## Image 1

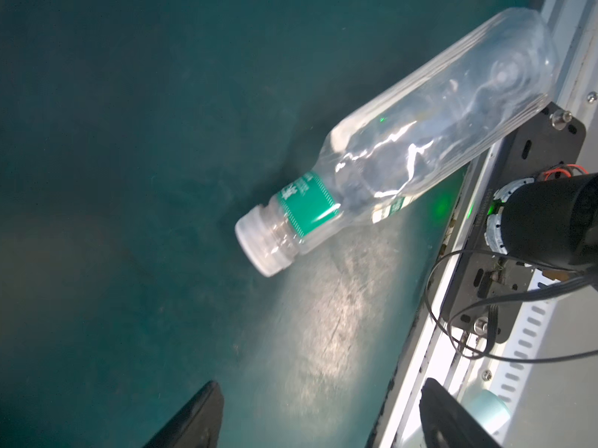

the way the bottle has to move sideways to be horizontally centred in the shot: left.
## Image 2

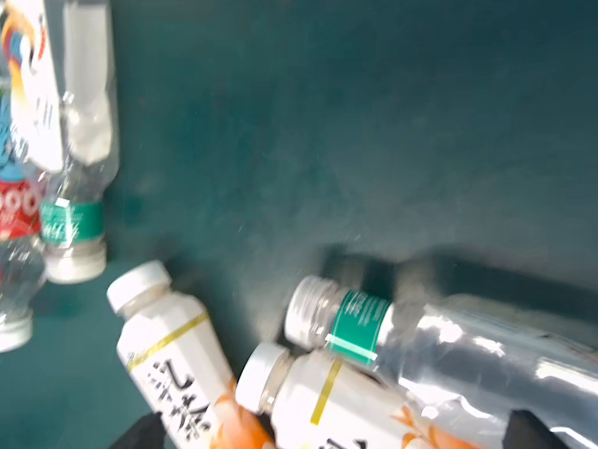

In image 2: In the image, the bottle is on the left.
